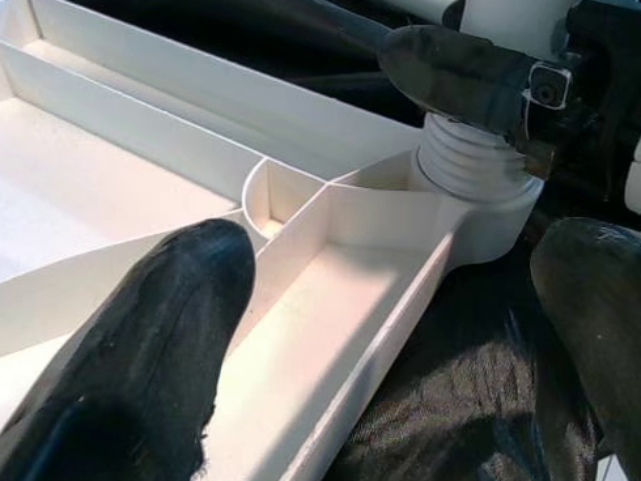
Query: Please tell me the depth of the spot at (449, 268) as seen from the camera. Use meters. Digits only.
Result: 0.211
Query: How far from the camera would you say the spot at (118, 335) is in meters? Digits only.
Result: 0.064
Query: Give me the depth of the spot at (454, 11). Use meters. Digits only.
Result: 0.175
